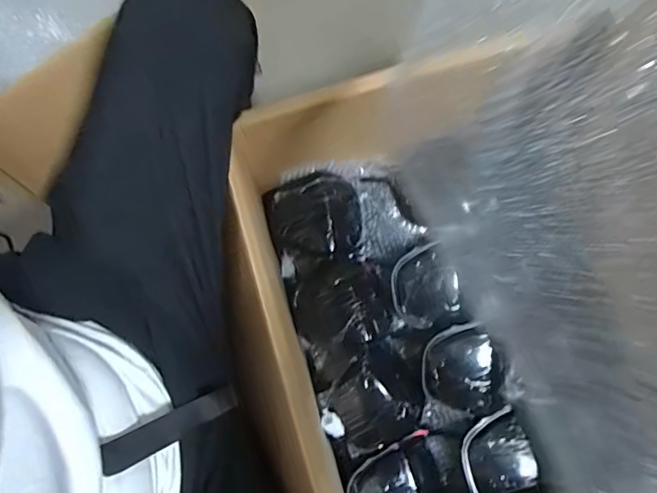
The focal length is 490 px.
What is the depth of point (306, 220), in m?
0.665
